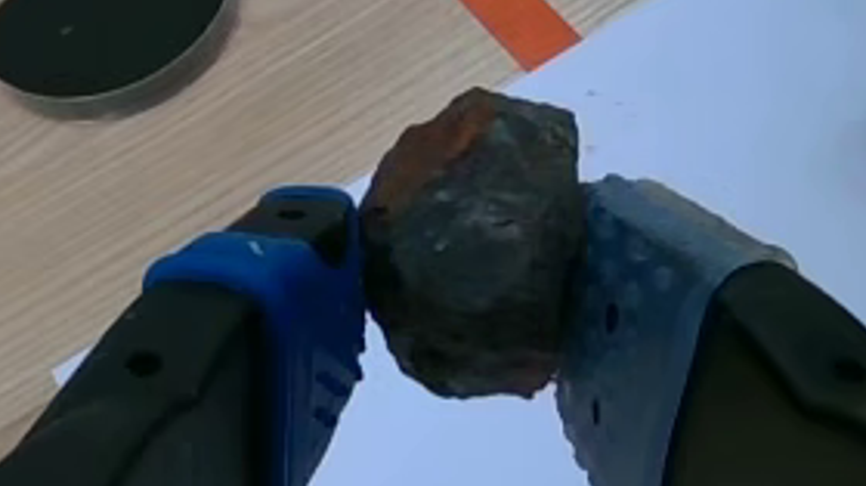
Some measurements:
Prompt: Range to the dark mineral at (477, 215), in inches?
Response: 4.9

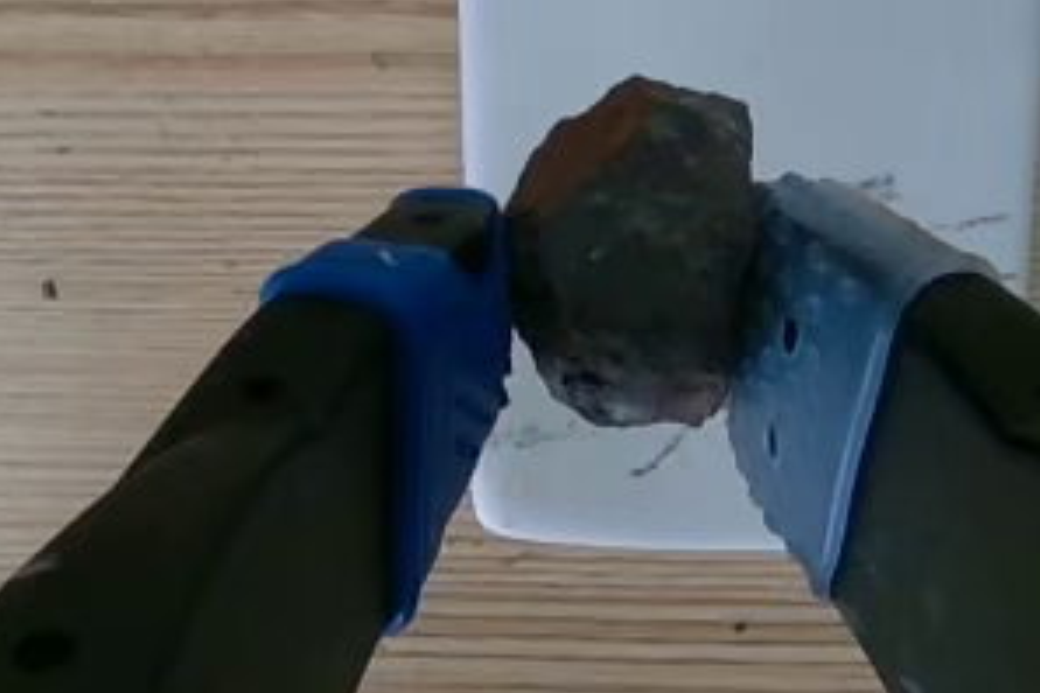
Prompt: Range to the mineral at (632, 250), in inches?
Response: 4.9

